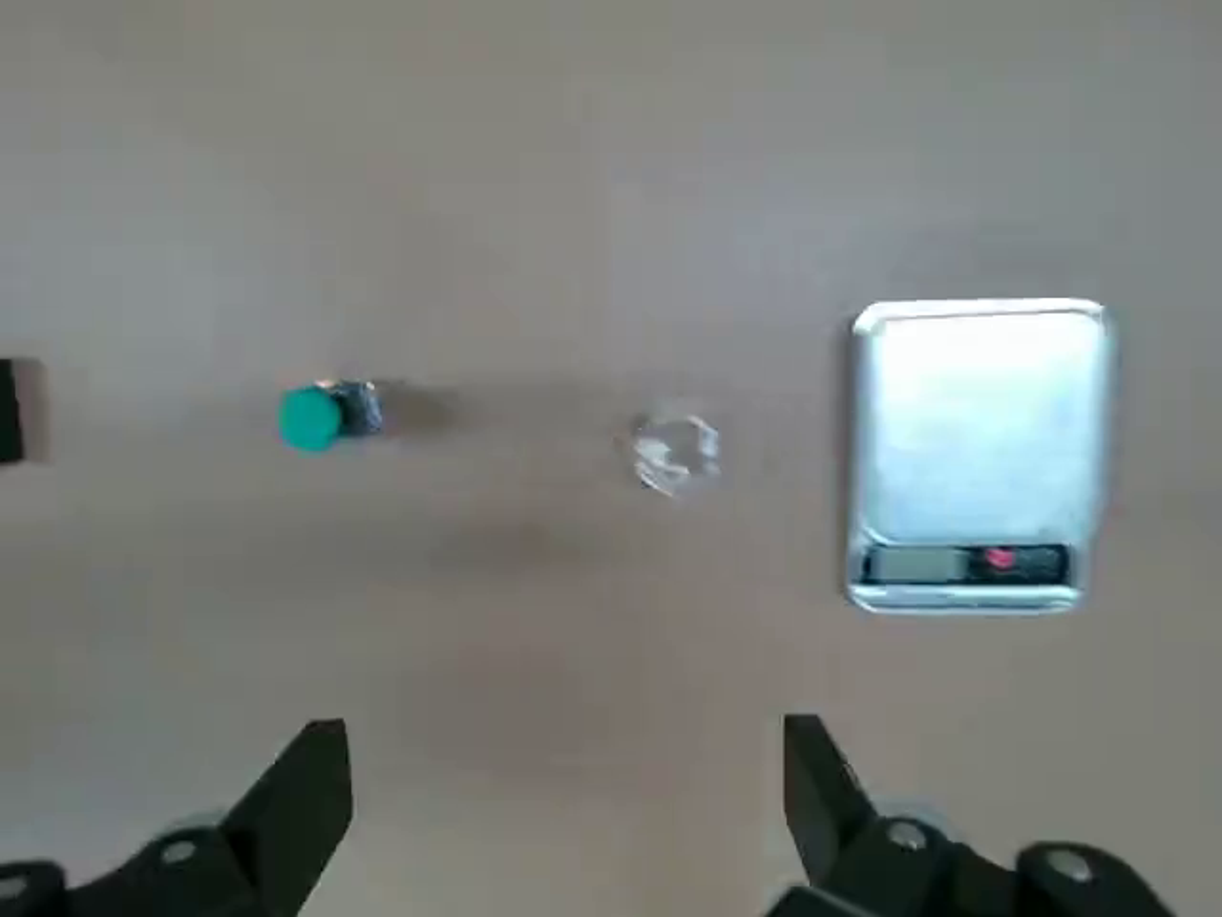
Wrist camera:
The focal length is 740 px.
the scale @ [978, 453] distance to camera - 45.9 cm
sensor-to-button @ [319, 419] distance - 43.6 cm
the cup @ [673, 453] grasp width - 5.9 cm
